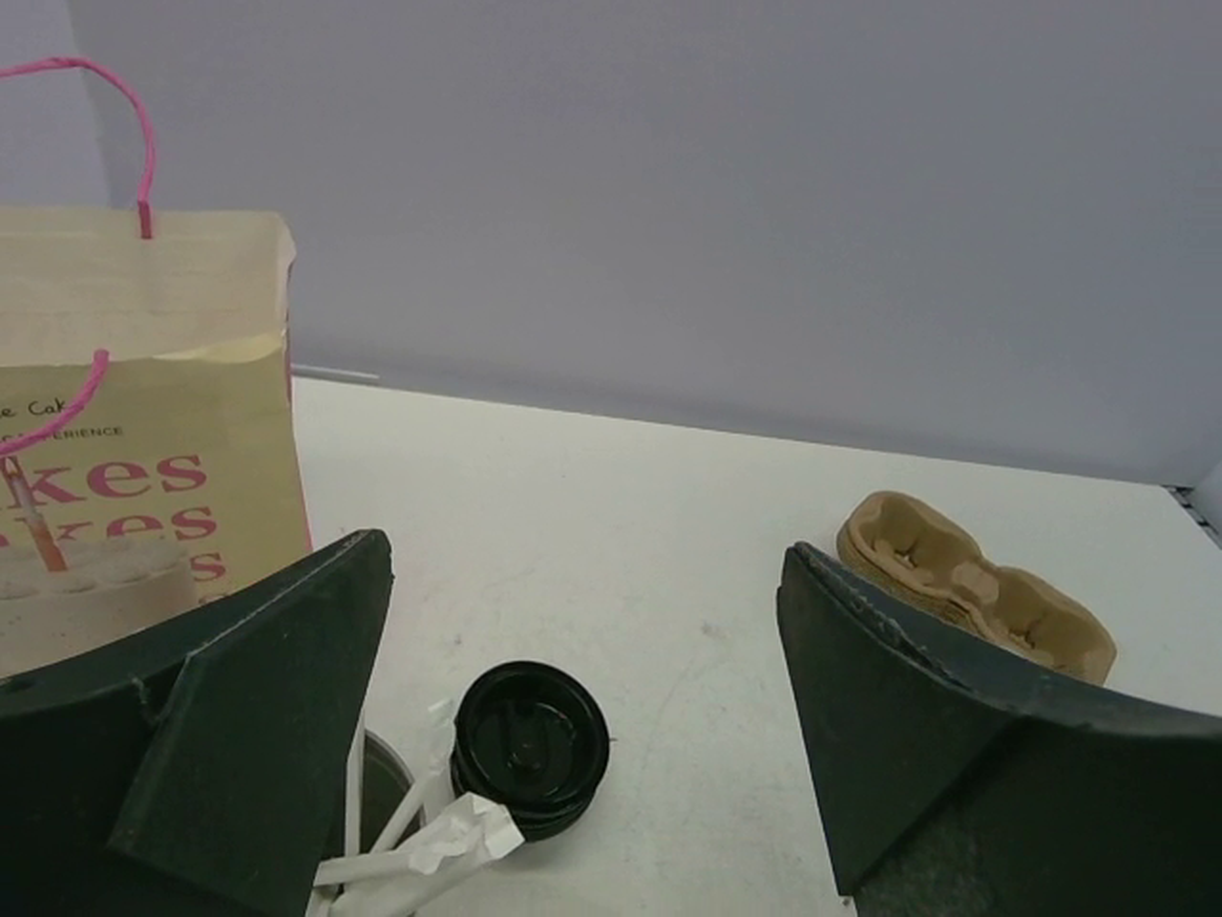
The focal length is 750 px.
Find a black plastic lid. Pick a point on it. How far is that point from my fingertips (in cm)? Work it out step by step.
Where the fingertips would meet: at (581, 553), depth ~ 14.9 cm
Black plastic lid: at (531, 744), depth ~ 43.3 cm
Ahead = object depth - fingertip depth = 43.3 - 14.9 = 28.4 cm
Right of the fingertips ~ -3.8 cm
Down from the fingertips ~ 14.3 cm
Distance = sqrt(ahead**2 + right**2 + down**2) = sqrt(28.4**2 + (-3.8)**2 + 14.3**2) = 32.0 cm
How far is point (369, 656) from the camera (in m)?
0.138
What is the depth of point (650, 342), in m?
0.745
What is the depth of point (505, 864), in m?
0.422
